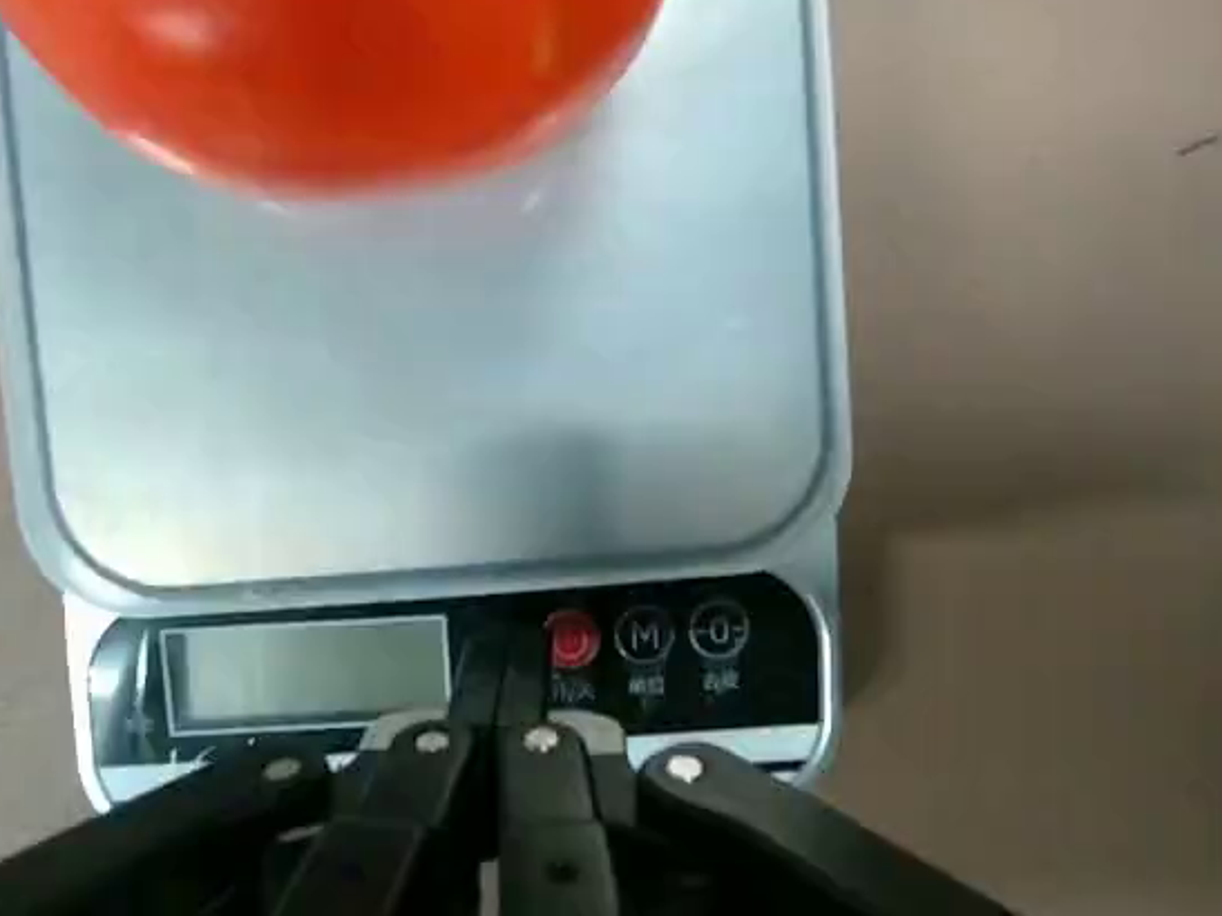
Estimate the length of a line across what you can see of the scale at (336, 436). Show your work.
True size ≈ 14.3 cm
Edges: (0, 353), (839, 305)
Apparent size = √((839 - 0)² + (353 - 305)²) = 840 px
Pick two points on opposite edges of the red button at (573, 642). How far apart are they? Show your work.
True size ≈ 1.1 cm
Edges: (573, 611), (573, 669)
Apparent size = 669 - 611 = 58 px
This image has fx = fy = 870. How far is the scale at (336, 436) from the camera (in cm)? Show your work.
Depth = focal length · true size / apparent size = 870 · 14.3 / 840 = 14.8 cm
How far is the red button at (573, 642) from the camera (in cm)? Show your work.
Depth = focal length · true size / apparent size = 870 · 1.1 / 58 = 16.5 cm
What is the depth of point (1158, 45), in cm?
18.7
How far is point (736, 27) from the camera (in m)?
0.148
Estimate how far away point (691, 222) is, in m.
0.149
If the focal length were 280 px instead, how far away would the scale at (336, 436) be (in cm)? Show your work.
Depth = focal length · true size / apparent size = 280 · 14.3 / 840 = 4.8 cm
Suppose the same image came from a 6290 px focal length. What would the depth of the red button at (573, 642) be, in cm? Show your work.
Depth = focal length · true size / apparent size = 6290 · 1.1 / 58 = 119.3 cm
